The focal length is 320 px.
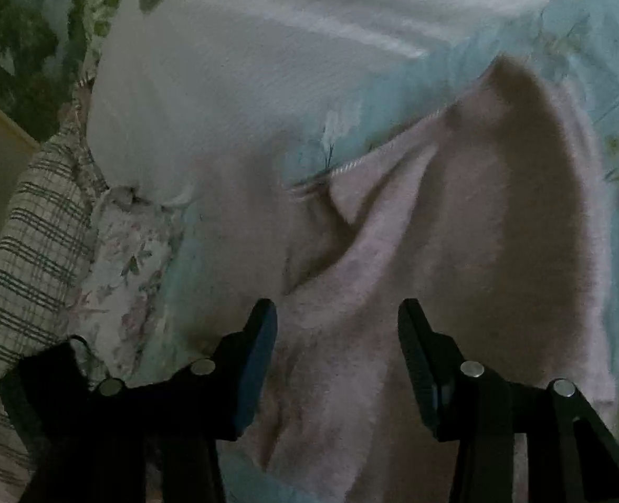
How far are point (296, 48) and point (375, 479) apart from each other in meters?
0.418

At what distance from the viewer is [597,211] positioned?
4.35 inches

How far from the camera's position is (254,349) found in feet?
0.304

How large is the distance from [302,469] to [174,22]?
49.7 centimetres

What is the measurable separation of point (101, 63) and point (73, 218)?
1.234 feet

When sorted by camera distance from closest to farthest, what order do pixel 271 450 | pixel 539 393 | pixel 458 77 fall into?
pixel 539 393 < pixel 271 450 < pixel 458 77

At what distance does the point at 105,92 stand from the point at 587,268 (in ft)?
2.294

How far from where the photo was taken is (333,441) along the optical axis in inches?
7.09

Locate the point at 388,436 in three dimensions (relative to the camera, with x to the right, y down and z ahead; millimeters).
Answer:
(42, 105, 157)

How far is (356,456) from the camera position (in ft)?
0.538

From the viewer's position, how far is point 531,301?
4.98 inches

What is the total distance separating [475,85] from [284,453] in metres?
0.306

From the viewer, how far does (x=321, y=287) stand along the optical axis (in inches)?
9.31

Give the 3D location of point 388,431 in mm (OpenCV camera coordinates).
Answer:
(42, 103, 159)

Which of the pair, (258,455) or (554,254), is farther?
(258,455)

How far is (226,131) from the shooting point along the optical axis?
0.476 metres

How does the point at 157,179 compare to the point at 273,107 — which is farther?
the point at 157,179

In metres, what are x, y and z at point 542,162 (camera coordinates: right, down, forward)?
(0.130, -0.048, 0.142)

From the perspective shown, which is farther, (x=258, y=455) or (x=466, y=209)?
(x=258, y=455)

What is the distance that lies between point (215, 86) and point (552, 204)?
434mm

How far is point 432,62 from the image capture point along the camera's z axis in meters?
0.279

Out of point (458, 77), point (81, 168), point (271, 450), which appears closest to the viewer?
point (271, 450)

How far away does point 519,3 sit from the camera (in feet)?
0.648
